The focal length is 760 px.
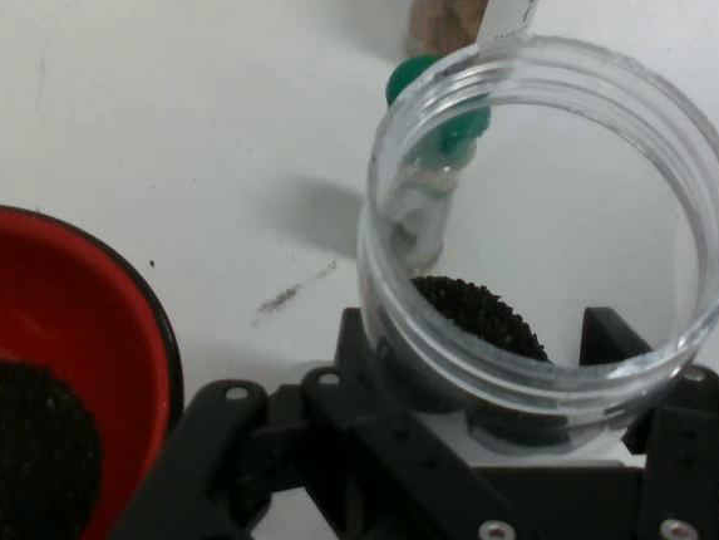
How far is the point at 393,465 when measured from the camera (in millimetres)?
108

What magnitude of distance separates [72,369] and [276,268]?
9.4 centimetres

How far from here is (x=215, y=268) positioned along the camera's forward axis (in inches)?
13.13

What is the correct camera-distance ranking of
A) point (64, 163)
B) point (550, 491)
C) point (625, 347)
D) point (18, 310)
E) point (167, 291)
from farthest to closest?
point (64, 163) → point (167, 291) → point (18, 310) → point (625, 347) → point (550, 491)

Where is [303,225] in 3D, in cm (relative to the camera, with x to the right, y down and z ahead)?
(-2.6, -2.1, 34.9)

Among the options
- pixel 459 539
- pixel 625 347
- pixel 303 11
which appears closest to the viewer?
pixel 459 539

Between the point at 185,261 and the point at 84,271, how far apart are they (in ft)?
0.237

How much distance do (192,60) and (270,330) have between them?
0.522ft

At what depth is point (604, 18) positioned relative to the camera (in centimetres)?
44.2

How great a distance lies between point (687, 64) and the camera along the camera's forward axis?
0.430 m

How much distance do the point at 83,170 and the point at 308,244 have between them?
11.0 cm

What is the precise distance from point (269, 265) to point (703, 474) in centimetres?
24.6

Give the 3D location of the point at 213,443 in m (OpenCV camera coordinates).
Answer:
(-0.023, 0.028, 0.123)

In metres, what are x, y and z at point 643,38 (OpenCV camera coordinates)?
(0.162, -0.133, 0.437)

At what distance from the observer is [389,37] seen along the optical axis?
1.364 feet

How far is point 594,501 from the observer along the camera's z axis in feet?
0.363

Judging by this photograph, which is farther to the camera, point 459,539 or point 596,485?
point 596,485

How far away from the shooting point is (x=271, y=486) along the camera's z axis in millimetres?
139

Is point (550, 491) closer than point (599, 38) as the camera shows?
Yes

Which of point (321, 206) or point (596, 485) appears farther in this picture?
point (321, 206)

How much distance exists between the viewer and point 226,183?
357 millimetres

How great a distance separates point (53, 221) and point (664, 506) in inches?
8.89

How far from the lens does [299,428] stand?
139mm
